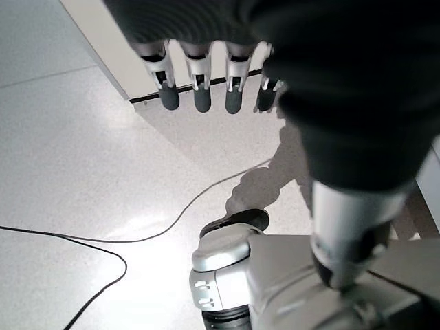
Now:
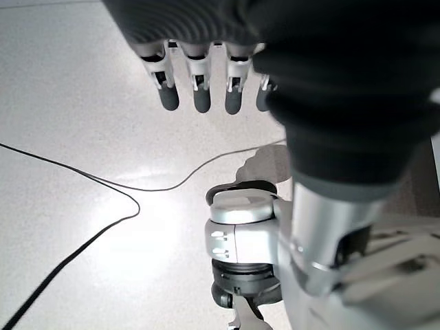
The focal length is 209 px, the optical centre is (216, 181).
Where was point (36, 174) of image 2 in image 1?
[26, 249]
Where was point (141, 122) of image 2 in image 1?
[124, 175]
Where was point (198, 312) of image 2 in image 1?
out of view
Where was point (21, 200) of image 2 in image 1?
[14, 278]
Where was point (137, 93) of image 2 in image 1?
[116, 149]
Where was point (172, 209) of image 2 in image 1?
[169, 257]
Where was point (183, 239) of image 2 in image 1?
[184, 287]
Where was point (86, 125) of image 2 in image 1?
[71, 189]
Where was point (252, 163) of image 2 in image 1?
[239, 193]
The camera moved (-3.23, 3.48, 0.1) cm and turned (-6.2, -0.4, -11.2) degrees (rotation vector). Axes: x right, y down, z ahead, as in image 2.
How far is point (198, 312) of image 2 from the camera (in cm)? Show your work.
Match in image 1: out of view, so can't triangulate
Depth ≈ 53.2 cm
